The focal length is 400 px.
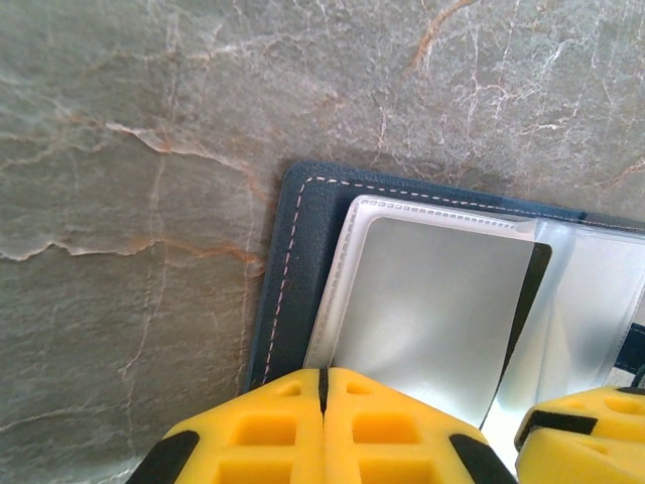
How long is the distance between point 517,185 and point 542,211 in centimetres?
1.1

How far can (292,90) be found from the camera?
0.07 m

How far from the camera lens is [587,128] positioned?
0.12 m

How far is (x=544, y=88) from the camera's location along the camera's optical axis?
0.11 m

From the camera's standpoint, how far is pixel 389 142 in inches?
3.51

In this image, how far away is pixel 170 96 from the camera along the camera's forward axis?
6.6 cm

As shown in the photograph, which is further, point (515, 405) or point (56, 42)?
point (515, 405)

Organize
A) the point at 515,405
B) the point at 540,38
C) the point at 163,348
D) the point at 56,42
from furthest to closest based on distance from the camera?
the point at 515,405 → the point at 540,38 → the point at 163,348 → the point at 56,42

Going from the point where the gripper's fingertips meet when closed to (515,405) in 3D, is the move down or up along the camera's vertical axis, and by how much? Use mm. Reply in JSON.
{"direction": "down", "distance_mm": 20}

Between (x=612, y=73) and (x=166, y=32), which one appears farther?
(x=612, y=73)

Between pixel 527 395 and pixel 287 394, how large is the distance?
9.6 centimetres

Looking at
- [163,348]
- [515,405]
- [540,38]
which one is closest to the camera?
[163,348]

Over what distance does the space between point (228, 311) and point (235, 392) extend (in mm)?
21

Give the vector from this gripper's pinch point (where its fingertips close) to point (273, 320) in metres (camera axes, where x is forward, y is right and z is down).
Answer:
(-0.009, -0.011, -0.018)

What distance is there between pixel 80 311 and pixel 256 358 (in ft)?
0.12

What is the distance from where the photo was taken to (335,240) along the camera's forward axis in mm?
83

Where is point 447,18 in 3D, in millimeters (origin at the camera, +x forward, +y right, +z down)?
(87, 29, -49)

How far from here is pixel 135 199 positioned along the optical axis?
6.8cm

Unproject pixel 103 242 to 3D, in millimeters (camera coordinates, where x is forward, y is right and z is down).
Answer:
(68, -37, 0)

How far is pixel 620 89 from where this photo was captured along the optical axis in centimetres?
12.4

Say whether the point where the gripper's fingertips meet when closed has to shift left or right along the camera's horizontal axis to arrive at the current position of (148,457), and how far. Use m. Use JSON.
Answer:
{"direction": "left", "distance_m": 0.026}

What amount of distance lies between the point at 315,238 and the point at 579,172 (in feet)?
0.32

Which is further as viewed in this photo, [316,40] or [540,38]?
[540,38]

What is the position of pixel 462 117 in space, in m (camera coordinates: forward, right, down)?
(0.097, 0.036, -0.031)

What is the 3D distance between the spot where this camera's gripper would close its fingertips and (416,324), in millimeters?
28

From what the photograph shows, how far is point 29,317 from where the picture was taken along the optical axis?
66 millimetres
